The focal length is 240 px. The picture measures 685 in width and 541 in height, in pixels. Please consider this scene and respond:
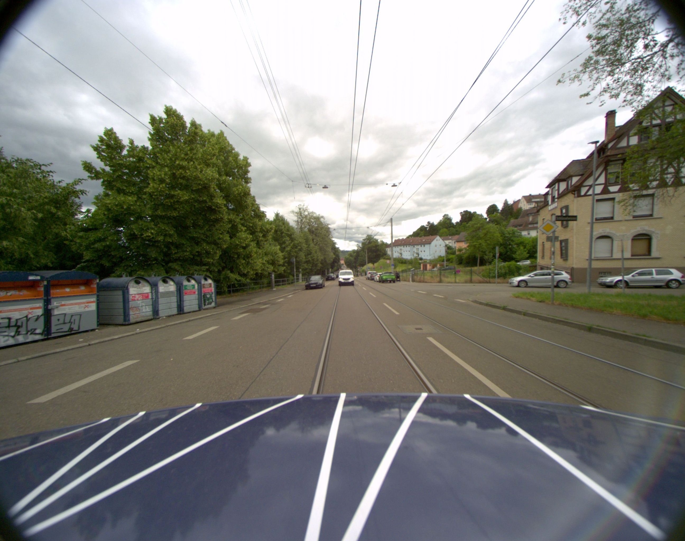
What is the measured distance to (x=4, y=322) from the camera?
5.92m

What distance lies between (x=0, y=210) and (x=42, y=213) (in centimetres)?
240

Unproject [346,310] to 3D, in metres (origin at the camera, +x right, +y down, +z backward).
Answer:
(0.10, 1.65, -10.69)

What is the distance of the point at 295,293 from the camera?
847 inches

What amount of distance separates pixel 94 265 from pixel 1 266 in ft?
18.0

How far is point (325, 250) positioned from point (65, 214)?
45.7 m

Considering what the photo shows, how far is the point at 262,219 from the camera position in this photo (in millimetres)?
22596

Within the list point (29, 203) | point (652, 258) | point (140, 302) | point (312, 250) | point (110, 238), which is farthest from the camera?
point (312, 250)

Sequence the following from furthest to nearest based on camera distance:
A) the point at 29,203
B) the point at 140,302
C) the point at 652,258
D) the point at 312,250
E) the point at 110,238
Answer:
1. the point at 312,250
2. the point at 652,258
3. the point at 110,238
4. the point at 140,302
5. the point at 29,203

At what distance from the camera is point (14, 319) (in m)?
6.07

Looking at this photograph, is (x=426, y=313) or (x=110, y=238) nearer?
(x=426, y=313)

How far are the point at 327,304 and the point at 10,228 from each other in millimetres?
10374

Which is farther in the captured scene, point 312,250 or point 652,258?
point 312,250

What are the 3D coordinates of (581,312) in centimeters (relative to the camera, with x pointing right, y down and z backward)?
(761, 126, -772)

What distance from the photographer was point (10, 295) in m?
6.23

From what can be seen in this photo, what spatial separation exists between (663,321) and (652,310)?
7.30 ft

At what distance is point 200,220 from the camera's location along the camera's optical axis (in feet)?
46.1

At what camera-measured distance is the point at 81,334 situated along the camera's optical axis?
7.34 metres

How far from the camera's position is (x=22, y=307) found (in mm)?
6180

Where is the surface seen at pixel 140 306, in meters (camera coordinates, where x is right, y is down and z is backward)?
(-7.46, 1.23, -8.83)

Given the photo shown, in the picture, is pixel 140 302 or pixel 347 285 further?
pixel 347 285

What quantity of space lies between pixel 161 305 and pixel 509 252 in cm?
8395

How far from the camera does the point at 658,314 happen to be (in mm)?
6409
